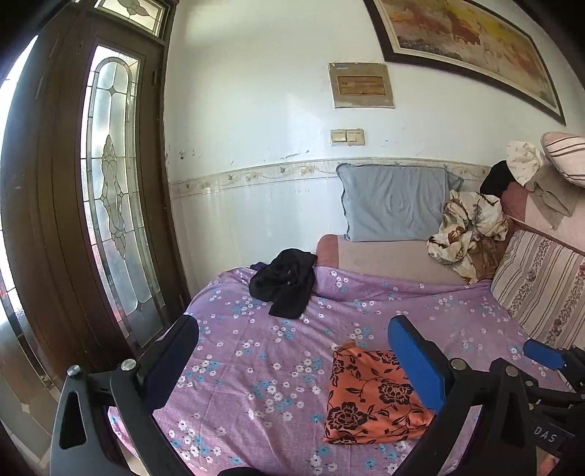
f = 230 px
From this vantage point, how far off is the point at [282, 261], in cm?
100.7cm
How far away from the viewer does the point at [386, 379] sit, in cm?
41.3cm
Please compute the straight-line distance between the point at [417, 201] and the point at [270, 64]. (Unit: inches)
40.9in
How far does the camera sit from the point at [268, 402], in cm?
42.9cm
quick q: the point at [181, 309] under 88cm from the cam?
No
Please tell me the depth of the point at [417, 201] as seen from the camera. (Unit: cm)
90.9cm
